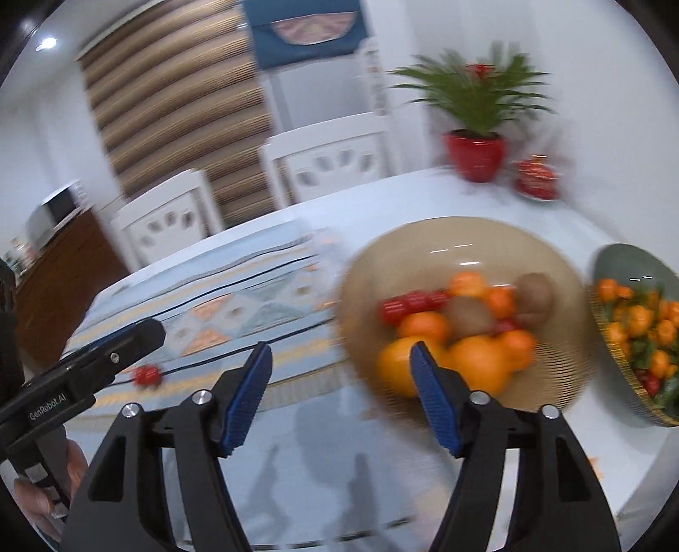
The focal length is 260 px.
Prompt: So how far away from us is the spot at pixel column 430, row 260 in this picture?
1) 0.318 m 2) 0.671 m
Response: 1

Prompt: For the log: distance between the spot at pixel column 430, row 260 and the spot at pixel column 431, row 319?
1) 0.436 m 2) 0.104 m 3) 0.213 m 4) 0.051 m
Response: 2

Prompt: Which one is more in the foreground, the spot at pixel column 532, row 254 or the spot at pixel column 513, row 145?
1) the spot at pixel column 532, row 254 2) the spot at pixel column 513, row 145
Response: 1

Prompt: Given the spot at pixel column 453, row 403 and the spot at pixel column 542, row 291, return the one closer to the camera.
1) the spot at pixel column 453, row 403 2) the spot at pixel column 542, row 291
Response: 1

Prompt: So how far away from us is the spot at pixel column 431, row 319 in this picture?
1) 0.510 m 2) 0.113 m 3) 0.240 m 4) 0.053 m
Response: 3

